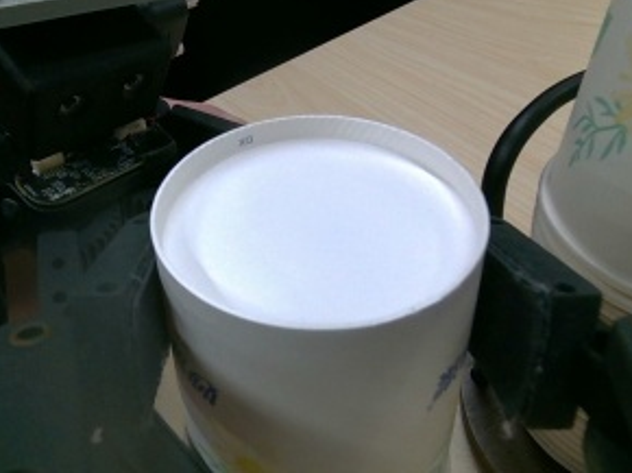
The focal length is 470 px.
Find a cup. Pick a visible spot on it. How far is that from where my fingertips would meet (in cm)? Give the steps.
Where the fingertips would meet: pixel (306, 247), depth ≈ 11.2 cm
Cup: pixel (319, 214), depth ≈ 7.4 cm
Ahead = object depth − fingertip depth = 7.4 − 11.2 = -3.8 cm
Right of the fingertips ≈ -0.1 cm
Down from the fingertips ≈ -0.8 cm
Straight-line distance = √(ahead² + right² + down²) = √((-3.8)² + (-0.1)² + (-0.8)²) = 3.9 cm
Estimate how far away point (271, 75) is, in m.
0.473
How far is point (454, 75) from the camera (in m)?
0.384
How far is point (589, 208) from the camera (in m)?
0.108
